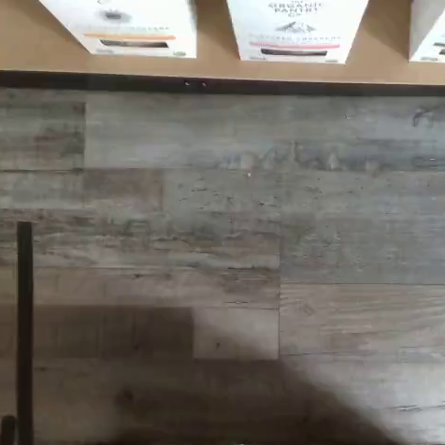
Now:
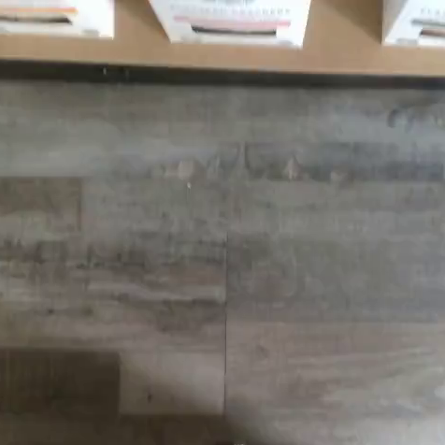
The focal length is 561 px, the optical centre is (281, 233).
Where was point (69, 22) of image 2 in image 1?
[166, 47]
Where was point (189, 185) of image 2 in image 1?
[249, 174]
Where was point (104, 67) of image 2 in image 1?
[186, 81]
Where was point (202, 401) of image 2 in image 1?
[260, 350]
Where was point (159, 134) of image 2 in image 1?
[225, 133]
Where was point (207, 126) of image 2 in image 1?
[264, 126]
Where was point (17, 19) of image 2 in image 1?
[125, 44]
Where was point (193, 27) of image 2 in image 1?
[262, 50]
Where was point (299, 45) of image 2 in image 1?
[343, 63]
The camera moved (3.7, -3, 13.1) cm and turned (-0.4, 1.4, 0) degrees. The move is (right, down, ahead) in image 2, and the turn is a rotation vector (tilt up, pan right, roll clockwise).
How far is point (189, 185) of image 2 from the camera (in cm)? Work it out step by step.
Same point in image 1: (249, 174)
Lens distortion: small
With the camera's turn undone = (249, 174) rotated by (0.4, -1.4, 0) degrees = (235, 170)
Parallax in x = 235 - 189 = 46 px
Pixels from centre = 235 - 281 = -46 px
Depth = (focal length · move right - pixels from centre · move ahead) / parallax = (561 · 3.7 - (-46) · 13.1) / 46 = (2075.7 - (-602.6)) / 46 = 2678.3 / 46 = 58.2 cm
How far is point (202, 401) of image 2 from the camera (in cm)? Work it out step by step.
Same point in image 1: (260, 350)
Lens distortion: small
With the camera's turn undone = (260, 350) rotated by (0.4, -1.4, 0) degrees = (246, 346)
Parallax in y = 346 - 401 = -55 px
Pixels from centre = 346 - 233 = 113 px
Depth = (focal length · move down - pixels from centre · move ahead) / parallax = (561 · (-3) - 113 · 13.1) / (-55) = (-1683 - 1480.3) / (-55) = -3163.3 / (-55) = 57.5 cm
